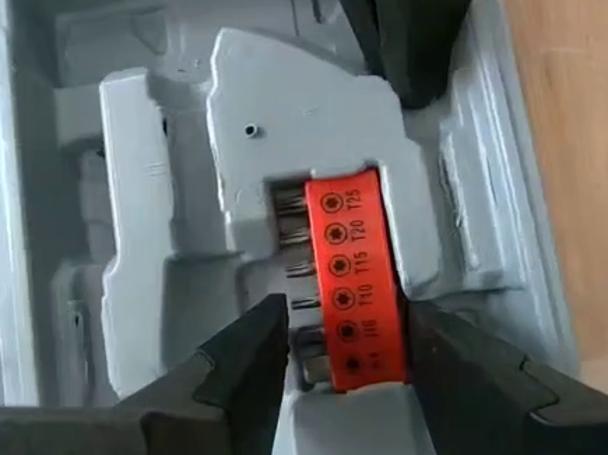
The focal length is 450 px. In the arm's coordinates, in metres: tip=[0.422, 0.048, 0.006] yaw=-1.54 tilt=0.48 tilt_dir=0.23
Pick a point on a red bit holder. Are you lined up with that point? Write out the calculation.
Red bit holder: at (354, 281)
Going straight down, the gripper lands at: (347, 315)
Gap right in the image: about 0.002 m
Gap up in the image: about 0.008 m
Image right, in the arm's axes = (cos(yaw), sin(yaw)) = (cos(-1.54), sin(-1.54)) = (0.031, -1.000)
Image up, in the arm's axes = (-sin(yaw), cos(yaw)) = (1.000, 0.031)
Move = gap right * image right + gap up * image up = 0.002 * (0.031, -1.000) + 0.008 * (1.000, 0.031) = (0.008, -0.002) m
Goal = tip + move = (0.422, 0.048) + (0.008, -0.002) = (0.430, 0.046) m
Distance to move = sqrt(0.008^2 + (-0.002)^2) = 0.008 m
Lined up (within 0.02 m)? 0.008 < 0.02, so yes
